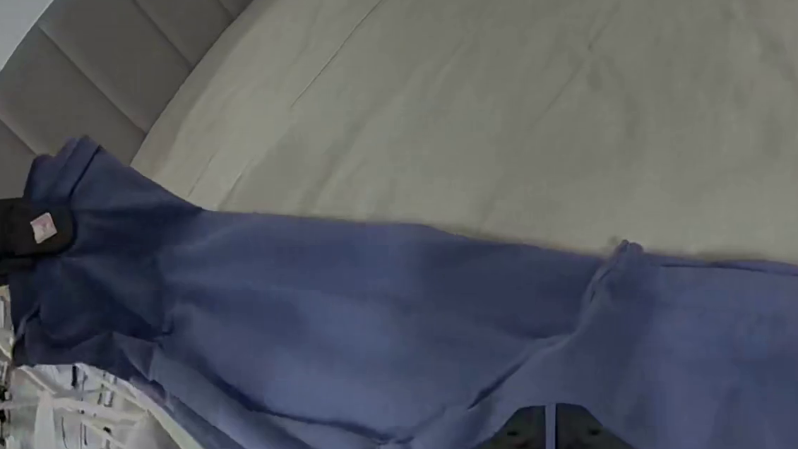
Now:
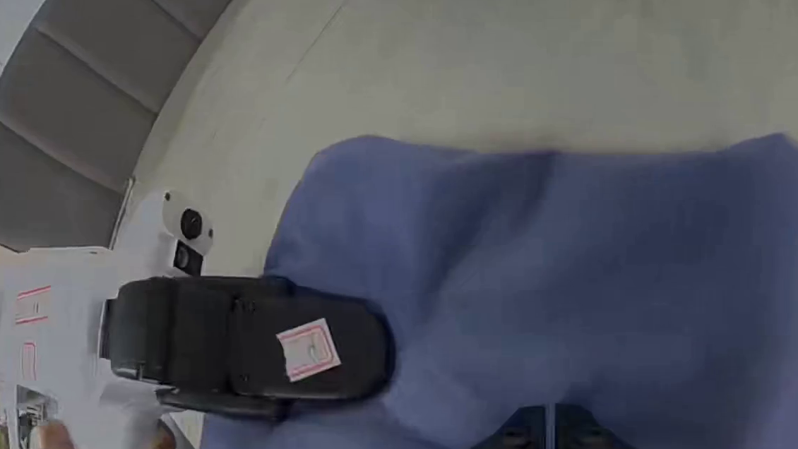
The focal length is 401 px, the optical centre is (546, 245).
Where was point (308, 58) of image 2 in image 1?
[300, 99]
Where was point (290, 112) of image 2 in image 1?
[282, 146]
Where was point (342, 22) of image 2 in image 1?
[332, 69]
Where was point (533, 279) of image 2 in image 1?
[485, 292]
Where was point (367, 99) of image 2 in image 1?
[353, 142]
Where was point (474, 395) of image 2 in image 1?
[435, 385]
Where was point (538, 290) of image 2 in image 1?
[488, 301]
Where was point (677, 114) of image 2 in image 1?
[606, 165]
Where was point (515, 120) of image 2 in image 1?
[477, 167]
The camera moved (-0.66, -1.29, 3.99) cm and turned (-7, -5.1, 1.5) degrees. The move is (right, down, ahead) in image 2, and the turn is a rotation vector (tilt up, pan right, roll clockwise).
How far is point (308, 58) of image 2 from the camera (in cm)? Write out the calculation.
Match in image 1: (300, 99)
Lens distortion: too large to triangulate
Depth ~ 27.3 cm
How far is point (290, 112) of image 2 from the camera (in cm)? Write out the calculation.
Match in image 1: (282, 146)
Lens distortion: too large to triangulate
Depth ~ 25.3 cm
